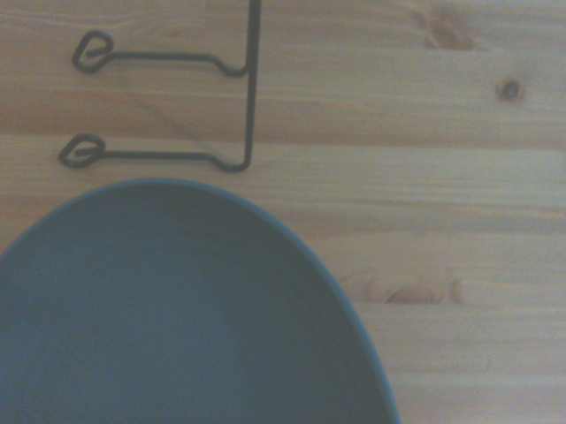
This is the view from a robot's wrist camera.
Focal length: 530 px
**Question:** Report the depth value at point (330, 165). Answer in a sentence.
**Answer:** From where the picture was taken, point (330, 165) is about 35.6 cm away.

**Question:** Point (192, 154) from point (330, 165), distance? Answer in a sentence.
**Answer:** The actual distance between point (192, 154) and point (330, 165) is close to 9.1 cm.

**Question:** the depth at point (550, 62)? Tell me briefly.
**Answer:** The image puts point (550, 62) at a depth of 40.3 cm.

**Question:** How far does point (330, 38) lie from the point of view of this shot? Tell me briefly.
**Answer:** Point (330, 38) sits 39.5 cm from the camera.

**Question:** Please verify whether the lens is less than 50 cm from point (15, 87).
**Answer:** Yes

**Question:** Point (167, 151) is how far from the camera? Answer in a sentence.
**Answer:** Seen from the camera, point (167, 151) lies at a depth of 35.1 cm.

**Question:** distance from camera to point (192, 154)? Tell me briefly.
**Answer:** The depth of point (192, 154) is 34.8 cm.

